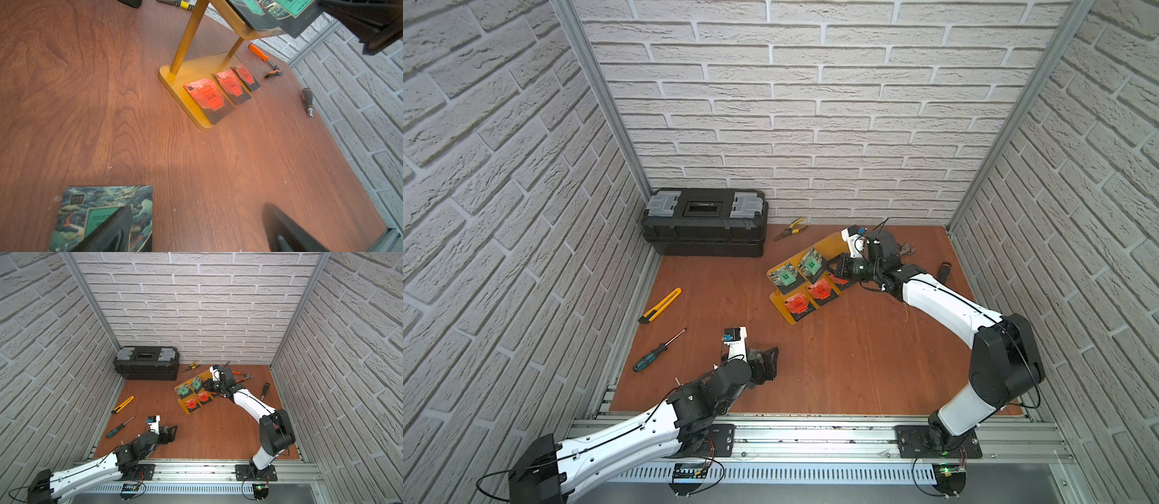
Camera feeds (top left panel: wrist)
<question>How far in front of the tool tip does the loose green tea bag at column 102, row 205 sit along the approach axis, ignoring sideways offset (m)?</question>
<answer>0.030 m</answer>
<question>Which way to the loose green tea bag at column 102, row 205 from the tool tip, left or right?
[A] left
[B] right</question>
<answer>[A] left</answer>
